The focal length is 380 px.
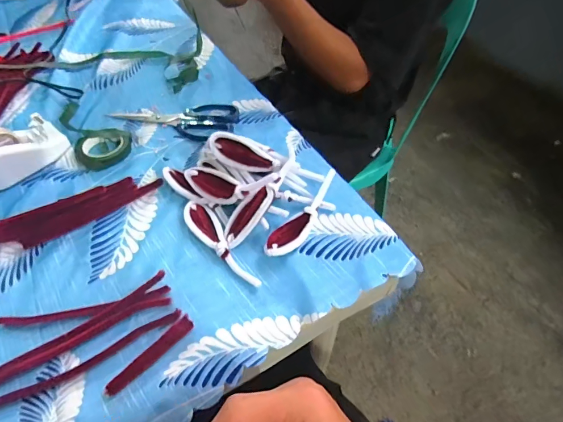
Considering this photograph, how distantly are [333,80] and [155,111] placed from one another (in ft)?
0.966

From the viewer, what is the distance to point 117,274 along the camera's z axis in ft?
1.215

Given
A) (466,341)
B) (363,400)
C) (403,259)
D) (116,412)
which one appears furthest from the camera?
(466,341)

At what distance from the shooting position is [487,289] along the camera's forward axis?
3.675 feet

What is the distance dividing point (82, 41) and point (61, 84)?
0.124 meters

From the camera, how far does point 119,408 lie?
29.1cm

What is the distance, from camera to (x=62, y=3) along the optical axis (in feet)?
2.468

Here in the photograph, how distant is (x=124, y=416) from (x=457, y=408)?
908mm

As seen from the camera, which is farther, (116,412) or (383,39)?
(383,39)

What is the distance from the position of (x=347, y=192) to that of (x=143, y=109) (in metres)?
0.316

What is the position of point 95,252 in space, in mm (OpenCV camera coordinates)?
(-185, 41, 387)

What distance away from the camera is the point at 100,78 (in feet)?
1.945

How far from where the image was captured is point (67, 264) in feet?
1.239

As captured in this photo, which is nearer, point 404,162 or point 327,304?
point 327,304

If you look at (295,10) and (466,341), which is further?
(466,341)

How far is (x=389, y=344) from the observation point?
3.320 ft

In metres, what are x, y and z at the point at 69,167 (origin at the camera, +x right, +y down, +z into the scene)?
(-0.253, -0.052, 0.464)

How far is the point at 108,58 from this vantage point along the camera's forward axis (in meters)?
0.622

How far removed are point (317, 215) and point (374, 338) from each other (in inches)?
28.51

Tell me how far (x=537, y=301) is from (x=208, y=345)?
113.4 centimetres

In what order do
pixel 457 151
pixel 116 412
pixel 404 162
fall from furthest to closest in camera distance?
pixel 457 151
pixel 404 162
pixel 116 412

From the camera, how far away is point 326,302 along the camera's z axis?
340 millimetres

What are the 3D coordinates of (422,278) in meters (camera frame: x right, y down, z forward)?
(0.416, 0.197, 1.110)
